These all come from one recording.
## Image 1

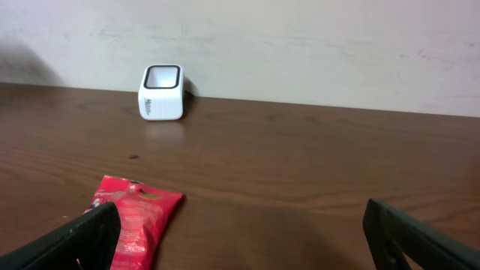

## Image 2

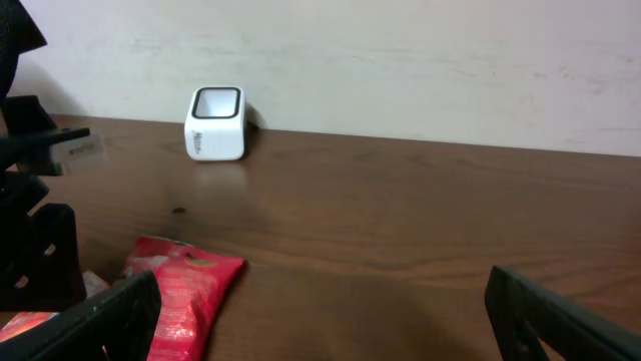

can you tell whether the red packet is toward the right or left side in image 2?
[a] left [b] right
[a]
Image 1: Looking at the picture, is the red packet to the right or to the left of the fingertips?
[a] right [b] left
[b]
